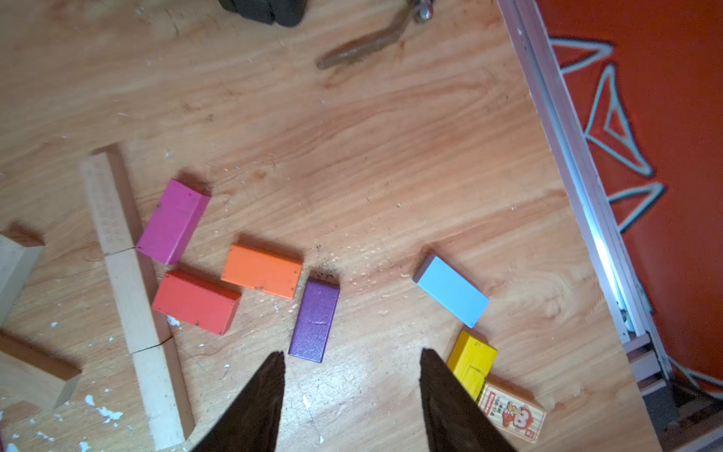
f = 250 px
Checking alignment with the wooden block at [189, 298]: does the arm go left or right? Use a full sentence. Measured against the claw, the wooden block at [189, 298] lies left.
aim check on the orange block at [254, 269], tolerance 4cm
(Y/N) N
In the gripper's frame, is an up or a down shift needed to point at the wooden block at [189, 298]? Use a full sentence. To aim directly at the wooden block at [189, 298], the end effector must shift, in its own frame, down.
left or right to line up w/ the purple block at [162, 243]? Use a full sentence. Relative to the gripper, the purple block at [162, 243] is on the left.
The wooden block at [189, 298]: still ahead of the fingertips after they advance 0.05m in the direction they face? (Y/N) Y
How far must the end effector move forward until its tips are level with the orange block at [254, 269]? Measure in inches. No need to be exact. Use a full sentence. In the pointing direction, the distance still to close between the jaws and the orange block at [254, 269] is 4in.
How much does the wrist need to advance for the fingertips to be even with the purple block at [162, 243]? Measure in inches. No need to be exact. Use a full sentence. Projected onto the approach axis, the distance from the fingertips to the purple block at [162, 243] comes to 4in.
